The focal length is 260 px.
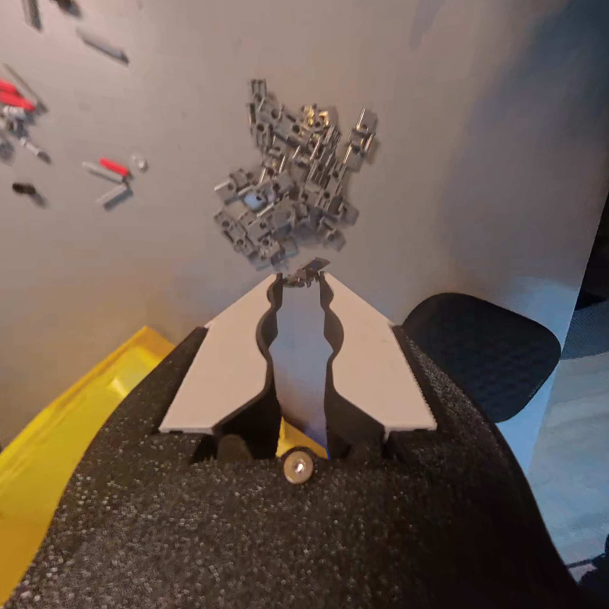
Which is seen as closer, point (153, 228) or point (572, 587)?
point (572, 587)

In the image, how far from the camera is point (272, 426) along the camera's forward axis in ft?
0.734

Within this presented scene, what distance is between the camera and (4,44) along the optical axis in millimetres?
149

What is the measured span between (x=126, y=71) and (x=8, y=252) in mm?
150

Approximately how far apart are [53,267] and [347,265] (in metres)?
0.226

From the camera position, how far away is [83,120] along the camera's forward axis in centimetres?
16.6

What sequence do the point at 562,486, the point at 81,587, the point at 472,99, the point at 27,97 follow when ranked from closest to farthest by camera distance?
the point at 81,587 → the point at 27,97 → the point at 472,99 → the point at 562,486

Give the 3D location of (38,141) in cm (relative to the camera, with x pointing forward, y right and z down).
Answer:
(16.7, -17.1, -10.5)

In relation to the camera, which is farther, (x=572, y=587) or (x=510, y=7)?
(x=510, y=7)

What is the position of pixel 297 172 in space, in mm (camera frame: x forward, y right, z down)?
(190, -5, -98)

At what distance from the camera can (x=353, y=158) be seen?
0.633 feet

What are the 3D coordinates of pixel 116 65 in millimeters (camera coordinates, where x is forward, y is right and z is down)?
(158, -115, -147)

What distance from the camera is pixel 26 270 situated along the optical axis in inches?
7.59

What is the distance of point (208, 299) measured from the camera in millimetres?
219

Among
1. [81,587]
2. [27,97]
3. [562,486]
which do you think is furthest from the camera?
[562,486]

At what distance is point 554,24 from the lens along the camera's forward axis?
7.07 inches

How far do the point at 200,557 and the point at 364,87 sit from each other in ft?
0.796

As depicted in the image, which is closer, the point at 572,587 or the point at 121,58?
the point at 572,587

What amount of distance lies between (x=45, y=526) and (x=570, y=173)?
0.613 meters

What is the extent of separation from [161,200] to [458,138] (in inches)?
9.03

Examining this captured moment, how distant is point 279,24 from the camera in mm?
161

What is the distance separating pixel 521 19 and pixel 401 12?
87 millimetres

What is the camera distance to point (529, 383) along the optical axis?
0.906 feet
